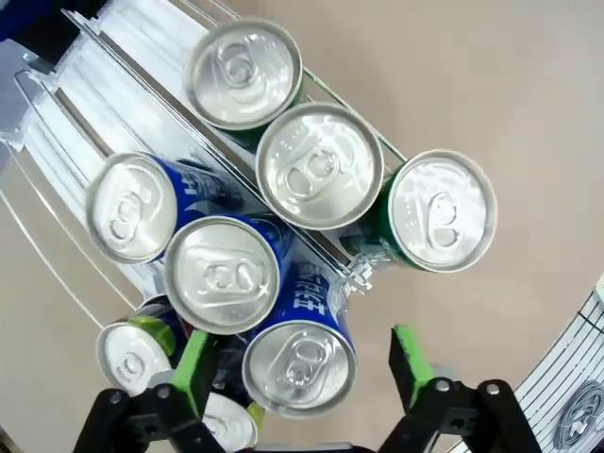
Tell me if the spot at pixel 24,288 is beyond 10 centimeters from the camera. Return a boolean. true
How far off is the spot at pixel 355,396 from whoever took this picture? 29.3 centimeters
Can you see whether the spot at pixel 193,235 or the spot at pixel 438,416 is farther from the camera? the spot at pixel 193,235
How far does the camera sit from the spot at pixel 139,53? 26.5 centimeters
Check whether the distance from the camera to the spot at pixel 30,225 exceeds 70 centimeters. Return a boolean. false
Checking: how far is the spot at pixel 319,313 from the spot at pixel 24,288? 36.5 centimeters
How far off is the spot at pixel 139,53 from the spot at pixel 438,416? 34.5 centimeters
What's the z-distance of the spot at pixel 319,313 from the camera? 15.0 centimeters
